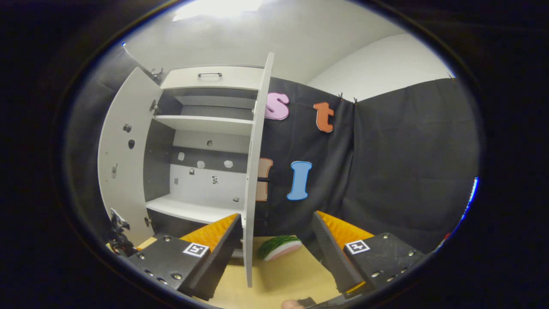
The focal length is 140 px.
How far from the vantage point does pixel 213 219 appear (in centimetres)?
54.0

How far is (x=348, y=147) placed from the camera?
98.1 centimetres

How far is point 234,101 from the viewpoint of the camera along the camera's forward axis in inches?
25.52

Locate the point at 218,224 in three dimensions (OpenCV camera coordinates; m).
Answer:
(-0.056, 0.076, 0.114)

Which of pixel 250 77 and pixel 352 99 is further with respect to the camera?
pixel 352 99

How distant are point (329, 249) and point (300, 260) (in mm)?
864

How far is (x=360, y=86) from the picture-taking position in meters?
1.050

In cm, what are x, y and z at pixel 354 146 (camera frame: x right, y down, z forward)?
(66.2, -10.6, 98.9)

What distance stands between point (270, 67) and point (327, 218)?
35.3 centimetres

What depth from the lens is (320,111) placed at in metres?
0.957

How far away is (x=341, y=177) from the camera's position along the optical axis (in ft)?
3.227

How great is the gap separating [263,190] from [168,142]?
0.694 m

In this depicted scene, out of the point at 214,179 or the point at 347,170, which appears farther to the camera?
the point at 347,170

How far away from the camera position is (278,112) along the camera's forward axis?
2.909 ft

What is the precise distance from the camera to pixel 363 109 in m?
0.921

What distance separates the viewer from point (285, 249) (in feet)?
2.362

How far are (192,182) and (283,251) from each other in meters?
0.775

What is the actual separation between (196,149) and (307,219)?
3.235 feet

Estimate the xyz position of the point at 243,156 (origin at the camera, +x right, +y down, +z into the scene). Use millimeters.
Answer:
(-182, -10, 803)

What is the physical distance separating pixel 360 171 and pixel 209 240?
1087 millimetres

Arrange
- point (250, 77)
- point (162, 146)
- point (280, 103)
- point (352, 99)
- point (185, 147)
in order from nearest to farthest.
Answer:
point (250, 77) < point (162, 146) < point (185, 147) < point (280, 103) < point (352, 99)

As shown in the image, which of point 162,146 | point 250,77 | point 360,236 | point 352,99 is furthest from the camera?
point 352,99
